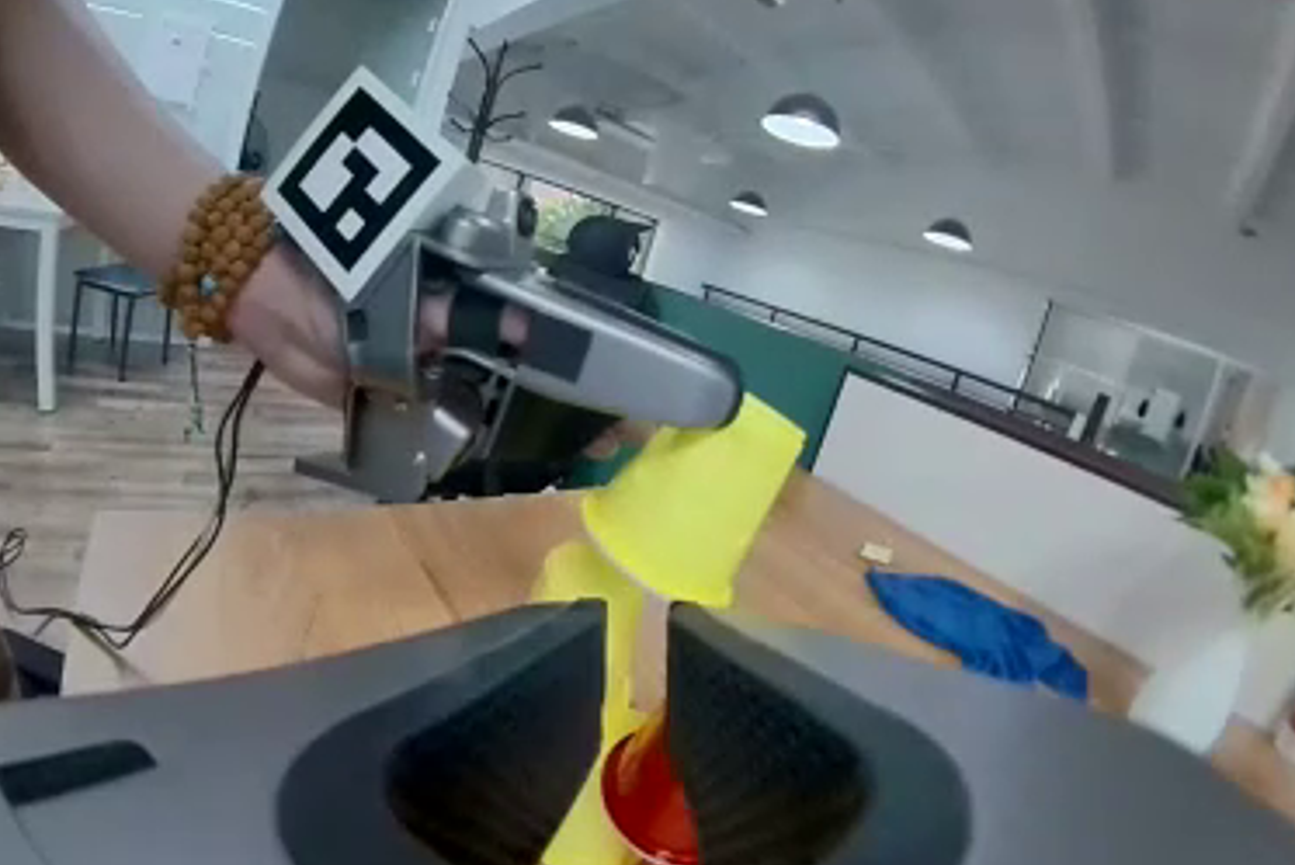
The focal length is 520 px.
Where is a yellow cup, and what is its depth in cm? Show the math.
Location: (678, 515)
Endpoints: (633, 461), (761, 522)
Size in pixels = sqrt((761 - 633)^2 + (522 - 461)^2) = 142 px
Real size: about 5.1 cm
Depth = focal length * real size / size in pixels = 520 * 5.1 / 142 = 18.7 cm
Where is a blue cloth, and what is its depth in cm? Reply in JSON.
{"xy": [994, 640], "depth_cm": 48.0}
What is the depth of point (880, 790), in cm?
4.6
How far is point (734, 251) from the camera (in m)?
6.490
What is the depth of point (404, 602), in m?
0.365
